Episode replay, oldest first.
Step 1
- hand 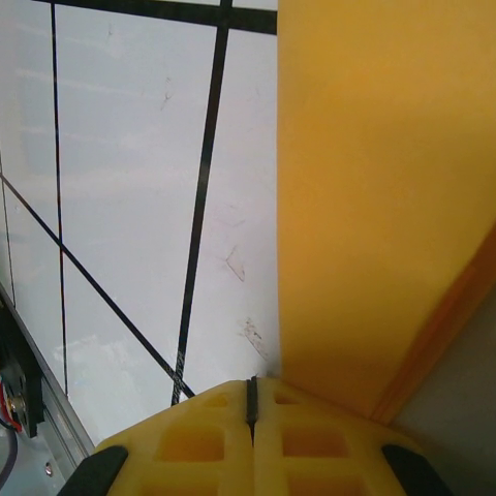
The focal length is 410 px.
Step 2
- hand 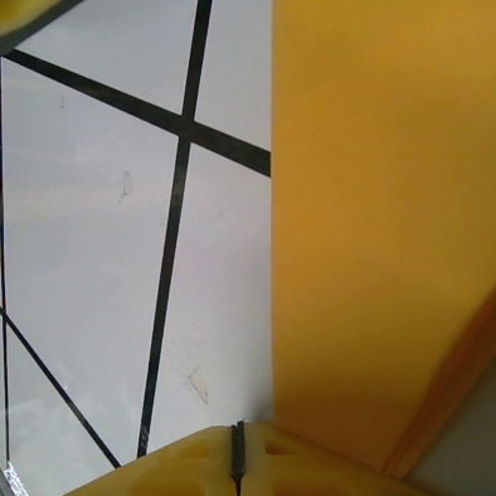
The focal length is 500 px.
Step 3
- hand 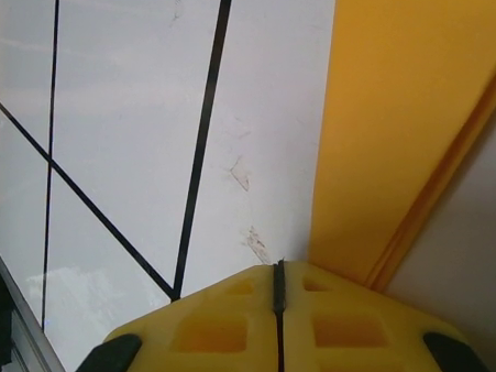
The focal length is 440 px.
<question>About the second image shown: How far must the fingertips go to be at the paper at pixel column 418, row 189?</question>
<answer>about 59 mm</answer>
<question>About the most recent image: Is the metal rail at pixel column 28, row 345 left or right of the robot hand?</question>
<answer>left</answer>
